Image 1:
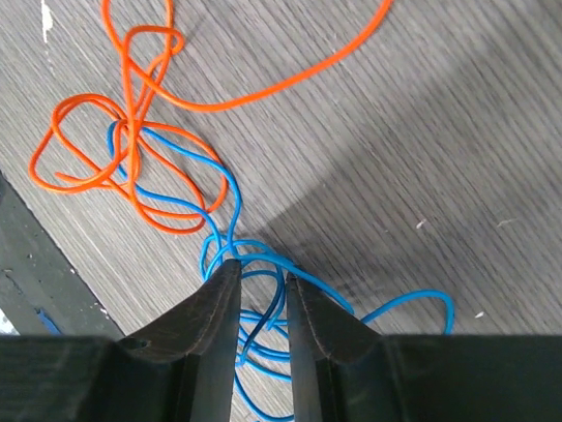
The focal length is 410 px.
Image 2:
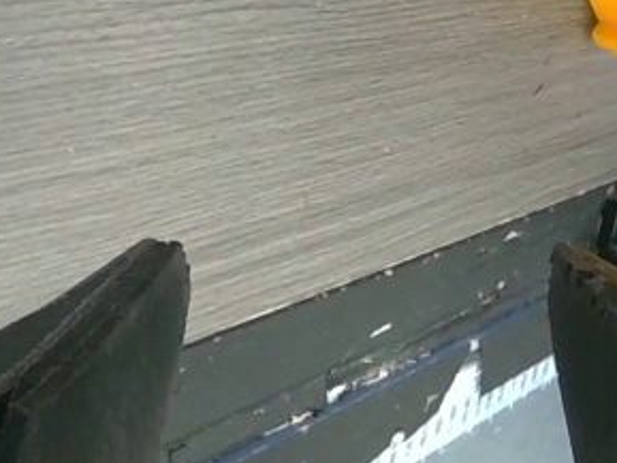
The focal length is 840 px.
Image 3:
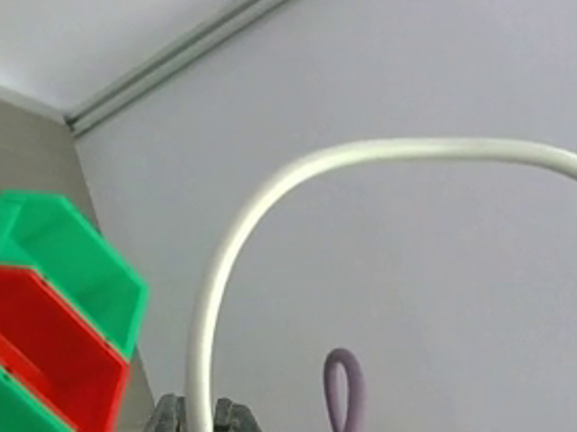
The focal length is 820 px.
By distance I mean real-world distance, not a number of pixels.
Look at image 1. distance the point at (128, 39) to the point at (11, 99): 9.7 cm.
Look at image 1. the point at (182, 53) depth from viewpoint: 14.1 cm.
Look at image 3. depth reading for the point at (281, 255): 95.4 cm.
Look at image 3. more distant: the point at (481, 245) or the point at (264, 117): The point at (264, 117).
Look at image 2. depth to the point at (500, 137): 38.4 cm.
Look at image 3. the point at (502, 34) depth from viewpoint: 89.8 cm.
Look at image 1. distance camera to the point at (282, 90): 13.0 cm.
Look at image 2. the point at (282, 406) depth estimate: 35.8 cm.
